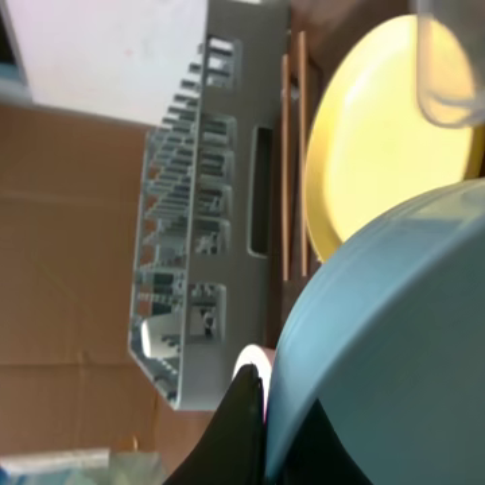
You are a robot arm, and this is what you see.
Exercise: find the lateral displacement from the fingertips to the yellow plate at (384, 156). 8.4 cm to the right
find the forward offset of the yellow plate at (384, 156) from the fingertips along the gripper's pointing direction about 24.0 cm
